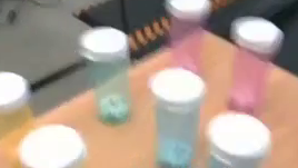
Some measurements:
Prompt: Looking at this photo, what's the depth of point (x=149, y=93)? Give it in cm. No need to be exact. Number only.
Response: 27

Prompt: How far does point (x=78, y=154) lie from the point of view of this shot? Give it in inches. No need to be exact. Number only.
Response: 6

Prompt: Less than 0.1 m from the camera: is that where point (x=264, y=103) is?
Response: no

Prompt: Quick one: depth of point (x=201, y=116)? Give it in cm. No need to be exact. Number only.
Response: 25

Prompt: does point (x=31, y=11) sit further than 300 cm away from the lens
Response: no

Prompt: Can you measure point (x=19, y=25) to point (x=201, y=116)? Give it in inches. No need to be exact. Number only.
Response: 81

